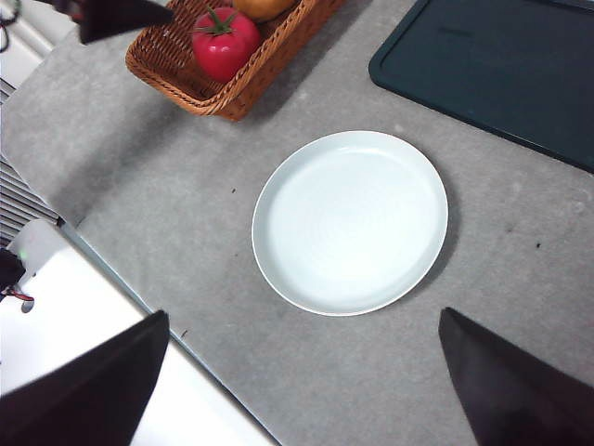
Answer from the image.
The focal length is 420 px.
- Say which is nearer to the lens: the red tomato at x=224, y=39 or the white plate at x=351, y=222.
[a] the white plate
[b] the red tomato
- a
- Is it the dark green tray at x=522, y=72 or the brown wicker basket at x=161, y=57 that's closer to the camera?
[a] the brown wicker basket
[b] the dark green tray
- b
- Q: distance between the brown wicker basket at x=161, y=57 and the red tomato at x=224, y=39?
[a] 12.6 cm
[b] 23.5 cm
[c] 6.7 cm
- a
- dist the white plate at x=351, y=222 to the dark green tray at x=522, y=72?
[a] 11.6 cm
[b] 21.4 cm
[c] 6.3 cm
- b
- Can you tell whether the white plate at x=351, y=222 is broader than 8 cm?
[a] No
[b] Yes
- b
